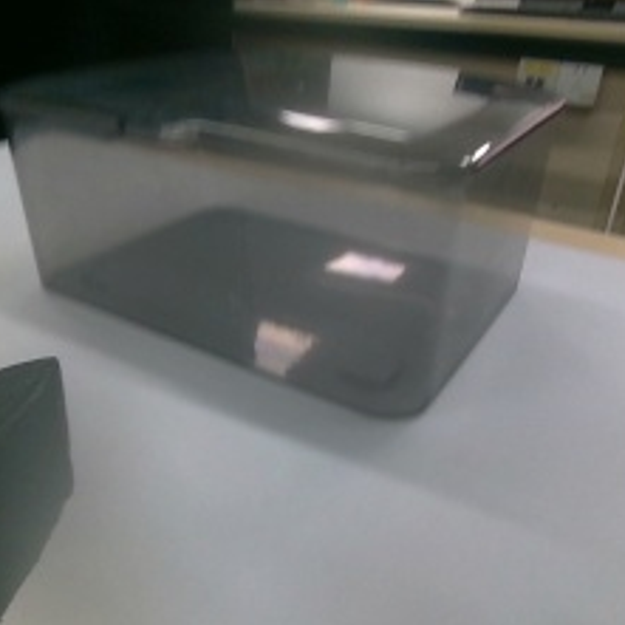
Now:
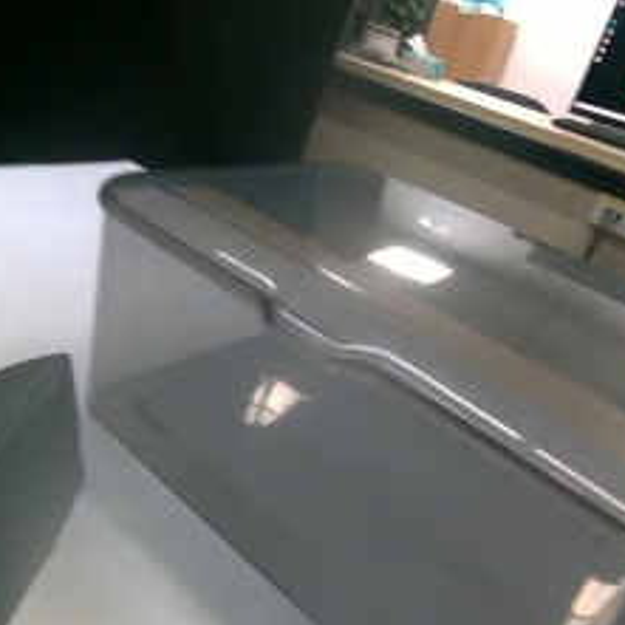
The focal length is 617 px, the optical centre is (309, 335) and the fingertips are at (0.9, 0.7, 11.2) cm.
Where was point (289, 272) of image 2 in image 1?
[141, 100]
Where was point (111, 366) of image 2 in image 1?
[49, 244]
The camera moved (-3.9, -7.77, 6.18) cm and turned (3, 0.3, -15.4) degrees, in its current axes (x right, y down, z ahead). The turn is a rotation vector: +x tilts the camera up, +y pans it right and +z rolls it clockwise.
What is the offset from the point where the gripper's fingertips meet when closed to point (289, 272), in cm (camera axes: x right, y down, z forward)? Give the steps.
Same point in image 1: (141, 100)
Lens distortion: small
Corrected for the turn = (141, 100) rotated by (-3, -0.3, 15.4) degrees = (204, 100)
Parallax in y = 100 − 272 = -172 px
Pixels from centre = 100 − 335 = -235 px
Depth = (focal length × move down − pixels from centre × move ahead) / parallax = (617 × (-7.77) − (-235) × 6.18) / (-172) = (-4794.09 − (-1452.3)) / (-172) = -3341.79 / (-172) = 19.4 cm
Right of the camera = (x − centre x) × depth / focal length = (289 − 309) × 19.4 / 617 = -0.6 cm
Down from the camera = (y − centre y) × depth / focal length = (272 − 335) × 19.4 / 617 = -2.0 cm
From the fingertips = (right, down, depth) − fingertips = (-0.6, -2.0, 19.4) − (0.9, 0.7, 11.2) = (-1.5, -2.7, 8.2) cm
If I closed now, would that point be between the fingertips? no
